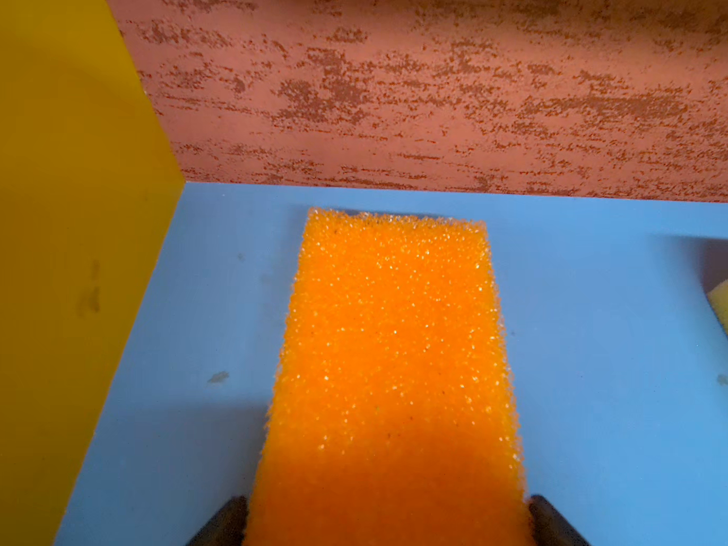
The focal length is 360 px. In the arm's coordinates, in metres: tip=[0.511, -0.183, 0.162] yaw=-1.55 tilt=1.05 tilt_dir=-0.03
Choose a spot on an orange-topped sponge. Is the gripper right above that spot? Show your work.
Orange-topped sponge: at (387, 533)
Going straight down, the gripper lands at: (382, 520)
Error right in the image ≈ 0.000 m
Error up in the image ≈ -0.004 m
Image right, in the arm's axes = (cos(yaw), sin(yaw)) = (cos(-1.55), sin(-1.55)) = (0.021, -1.000)
Image up, in the arm's axes = (-sin(yaw), cos(yaw)) = (1.000, 0.021)
Move = error right × image right + error up × image up = 0.000 × (0.021, -1.000) + (-0.004) × (1.000, 0.021) = (-0.004, 0.000) m
New position = tip + move = (0.511, -0.183) + (-0.004, 0.000) = (0.507, -0.183) m
Distance to move = √((-0.004)² + 0.000²) = 0.004 m
Lined up (within 0.02 m)? 0.004 < 0.02, so yes
